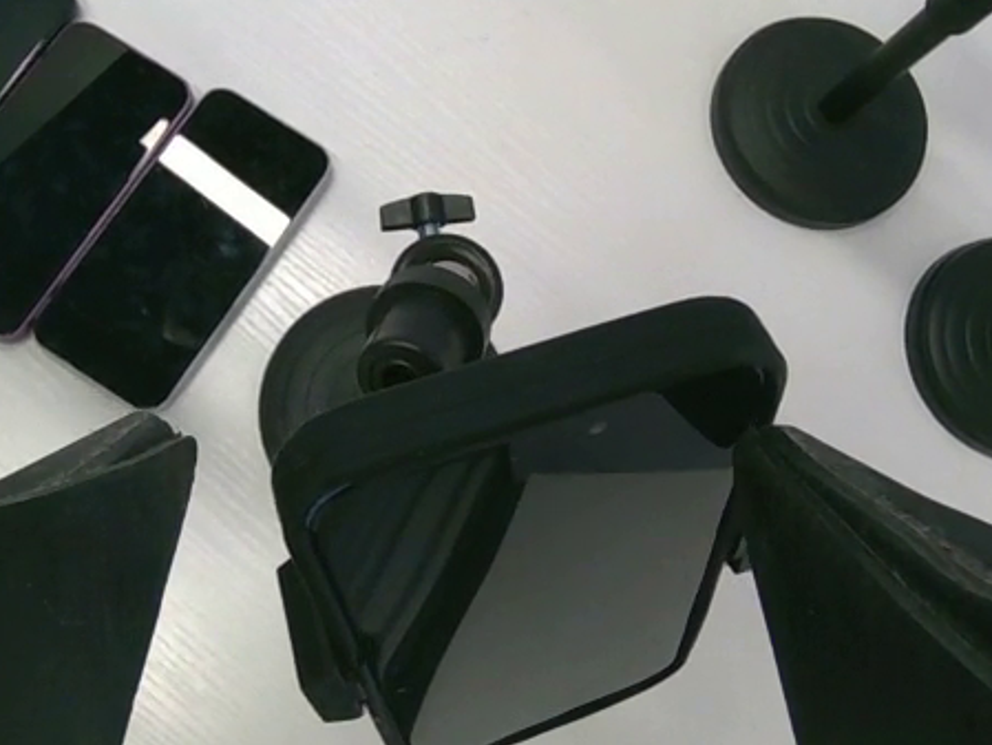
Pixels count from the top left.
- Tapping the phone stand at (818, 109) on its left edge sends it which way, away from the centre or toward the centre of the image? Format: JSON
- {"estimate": "away from the centre"}
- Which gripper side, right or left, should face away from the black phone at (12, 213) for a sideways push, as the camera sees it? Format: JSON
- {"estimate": "right"}
